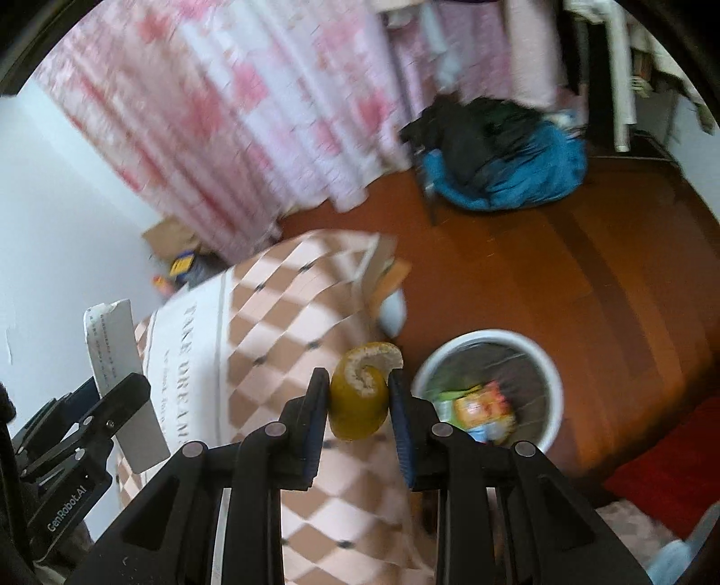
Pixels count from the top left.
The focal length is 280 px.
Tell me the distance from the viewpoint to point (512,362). 43.9cm.
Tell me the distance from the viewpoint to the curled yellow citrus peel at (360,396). 10.4cm.
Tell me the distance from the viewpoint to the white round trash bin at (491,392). 50.5cm.
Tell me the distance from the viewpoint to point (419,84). 70.7cm.
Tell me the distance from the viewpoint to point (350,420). 10.7cm.
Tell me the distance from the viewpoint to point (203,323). 41.6cm.
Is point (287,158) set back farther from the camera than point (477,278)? Yes.
